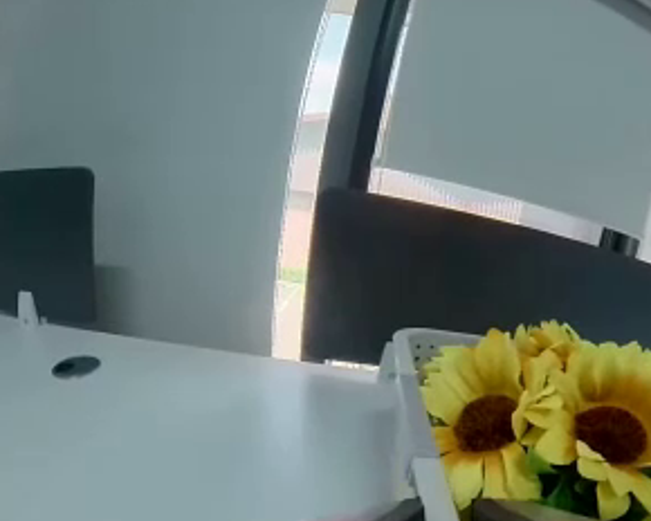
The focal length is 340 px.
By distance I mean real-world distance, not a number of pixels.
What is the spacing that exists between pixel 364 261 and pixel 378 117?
41.1 centimetres

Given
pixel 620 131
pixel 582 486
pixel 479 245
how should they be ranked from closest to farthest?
pixel 582 486
pixel 479 245
pixel 620 131

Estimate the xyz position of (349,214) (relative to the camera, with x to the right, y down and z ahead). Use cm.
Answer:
(2.8, -5.8, 44.3)

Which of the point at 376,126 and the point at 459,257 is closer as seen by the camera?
the point at 459,257

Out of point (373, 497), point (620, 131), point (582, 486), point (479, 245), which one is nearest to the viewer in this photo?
point (582, 486)

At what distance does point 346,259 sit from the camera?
451mm

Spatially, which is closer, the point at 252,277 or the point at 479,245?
the point at 479,245

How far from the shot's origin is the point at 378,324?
17.97 inches

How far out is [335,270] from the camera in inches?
17.92

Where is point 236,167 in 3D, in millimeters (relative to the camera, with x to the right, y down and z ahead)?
(-164, -170, 659)

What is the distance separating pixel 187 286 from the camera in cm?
69.2

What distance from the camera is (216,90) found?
65.1cm

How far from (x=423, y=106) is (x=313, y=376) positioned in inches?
21.62

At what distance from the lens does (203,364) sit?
1.568 ft

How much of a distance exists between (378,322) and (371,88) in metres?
0.516

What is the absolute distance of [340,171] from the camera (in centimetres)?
73.9

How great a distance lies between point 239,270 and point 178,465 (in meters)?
0.434

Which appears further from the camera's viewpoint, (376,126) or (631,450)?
(376,126)

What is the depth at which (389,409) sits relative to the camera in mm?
384

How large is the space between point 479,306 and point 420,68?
50.7 cm

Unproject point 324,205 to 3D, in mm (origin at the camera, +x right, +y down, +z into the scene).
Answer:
(-2, -69, 448)

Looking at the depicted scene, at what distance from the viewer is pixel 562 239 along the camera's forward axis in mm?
396

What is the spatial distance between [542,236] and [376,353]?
0.286 meters
